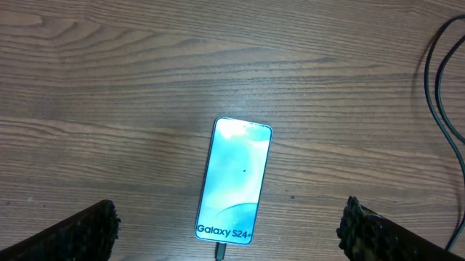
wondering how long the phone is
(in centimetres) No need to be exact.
around 16 cm
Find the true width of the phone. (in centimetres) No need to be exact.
around 7 cm
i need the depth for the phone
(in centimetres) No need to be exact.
around 30 cm
